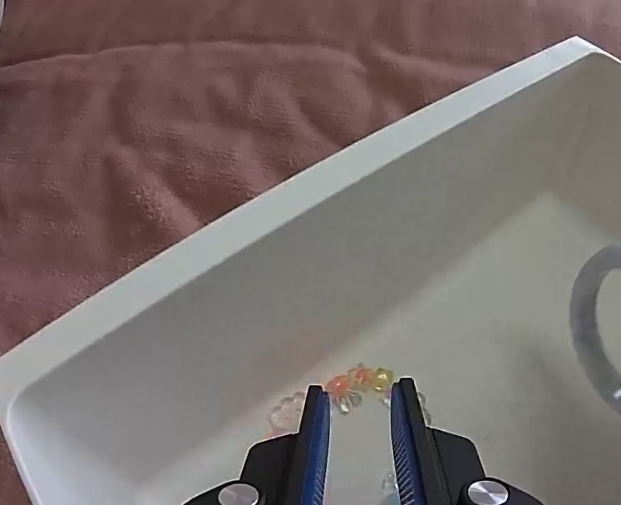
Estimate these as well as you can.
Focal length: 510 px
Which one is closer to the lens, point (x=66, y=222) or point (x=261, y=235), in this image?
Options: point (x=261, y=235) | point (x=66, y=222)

point (x=261, y=235)

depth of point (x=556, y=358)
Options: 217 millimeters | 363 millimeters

217 millimeters

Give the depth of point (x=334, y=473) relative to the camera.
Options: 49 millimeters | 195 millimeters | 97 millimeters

195 millimeters

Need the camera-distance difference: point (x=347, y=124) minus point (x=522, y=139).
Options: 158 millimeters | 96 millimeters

96 millimeters

